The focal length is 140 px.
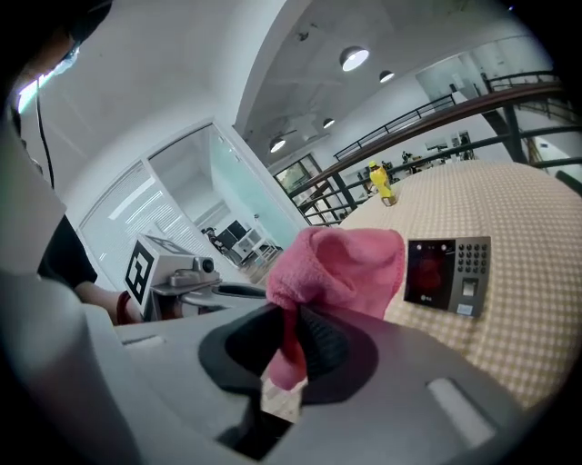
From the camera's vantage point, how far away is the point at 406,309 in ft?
0.722

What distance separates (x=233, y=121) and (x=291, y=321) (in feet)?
7.177

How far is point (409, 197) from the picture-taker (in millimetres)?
495

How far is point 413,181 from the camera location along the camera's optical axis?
0.566 m

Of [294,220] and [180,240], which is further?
[294,220]

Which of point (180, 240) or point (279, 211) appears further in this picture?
point (279, 211)

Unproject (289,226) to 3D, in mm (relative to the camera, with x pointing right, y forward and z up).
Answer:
(-44, 1989, 61)

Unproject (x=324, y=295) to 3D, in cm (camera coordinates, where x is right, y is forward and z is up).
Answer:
(2.3, 9.3, -4.7)

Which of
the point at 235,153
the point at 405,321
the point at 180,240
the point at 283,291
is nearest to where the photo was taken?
the point at 283,291

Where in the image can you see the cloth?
[342,268]

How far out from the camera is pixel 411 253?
235mm

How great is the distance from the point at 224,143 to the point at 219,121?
1.029 ft

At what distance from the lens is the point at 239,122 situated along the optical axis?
1510 millimetres

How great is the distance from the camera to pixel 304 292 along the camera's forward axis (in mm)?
91

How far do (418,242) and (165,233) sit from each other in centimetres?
179.8

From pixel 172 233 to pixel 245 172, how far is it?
1.188m

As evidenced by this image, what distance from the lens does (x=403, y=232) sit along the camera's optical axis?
0.392m

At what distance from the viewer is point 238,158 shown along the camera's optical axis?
160.2cm
